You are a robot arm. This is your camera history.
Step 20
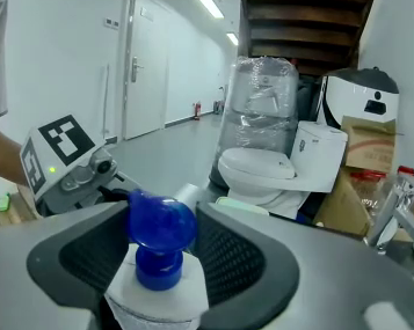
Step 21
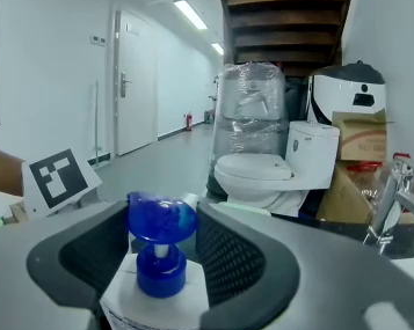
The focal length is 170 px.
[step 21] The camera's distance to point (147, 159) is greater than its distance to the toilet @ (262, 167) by 1.18 m.
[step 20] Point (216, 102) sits 4.86 m from the camera.
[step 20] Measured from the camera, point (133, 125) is 2.17 m away.
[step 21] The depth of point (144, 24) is 1.90 m.
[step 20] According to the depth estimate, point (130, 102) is 1.97 m from the camera.
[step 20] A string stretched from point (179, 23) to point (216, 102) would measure 2.69 m.
